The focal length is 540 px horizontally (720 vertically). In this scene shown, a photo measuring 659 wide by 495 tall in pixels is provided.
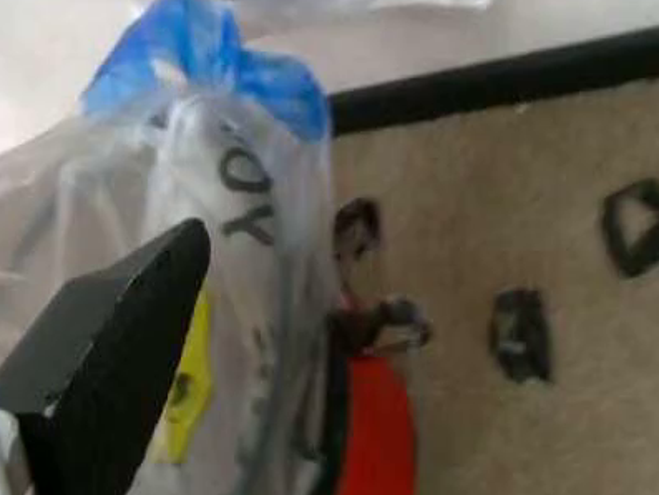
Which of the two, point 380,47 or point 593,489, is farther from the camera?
point 380,47

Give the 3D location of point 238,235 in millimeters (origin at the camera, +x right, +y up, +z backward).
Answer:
(-45, 5, -275)

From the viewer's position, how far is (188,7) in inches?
14.16

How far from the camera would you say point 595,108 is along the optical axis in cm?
49.3

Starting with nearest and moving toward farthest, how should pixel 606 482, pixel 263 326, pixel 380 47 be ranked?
pixel 263 326 < pixel 606 482 < pixel 380 47

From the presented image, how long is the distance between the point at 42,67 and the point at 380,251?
1.331ft

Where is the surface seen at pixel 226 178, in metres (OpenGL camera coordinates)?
(-0.053, 0.027, -0.286)

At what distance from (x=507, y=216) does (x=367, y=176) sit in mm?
158

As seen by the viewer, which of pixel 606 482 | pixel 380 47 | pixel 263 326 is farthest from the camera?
pixel 380 47

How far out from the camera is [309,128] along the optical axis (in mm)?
342

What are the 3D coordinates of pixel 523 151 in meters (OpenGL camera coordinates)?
(0.192, 0.070, -0.516)

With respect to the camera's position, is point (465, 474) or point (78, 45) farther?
point (78, 45)

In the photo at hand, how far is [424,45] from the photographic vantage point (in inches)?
19.64

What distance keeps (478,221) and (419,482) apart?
0.19m

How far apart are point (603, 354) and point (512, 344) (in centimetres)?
7.5

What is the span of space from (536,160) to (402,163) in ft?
0.46

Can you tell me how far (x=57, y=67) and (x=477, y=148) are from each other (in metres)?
0.46

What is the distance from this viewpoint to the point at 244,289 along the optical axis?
0.890ft

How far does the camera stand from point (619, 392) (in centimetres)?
41.4

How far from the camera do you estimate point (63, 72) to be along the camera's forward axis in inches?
24.39

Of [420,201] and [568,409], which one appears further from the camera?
[420,201]

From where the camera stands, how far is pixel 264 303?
274 mm

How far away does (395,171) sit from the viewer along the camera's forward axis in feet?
1.89
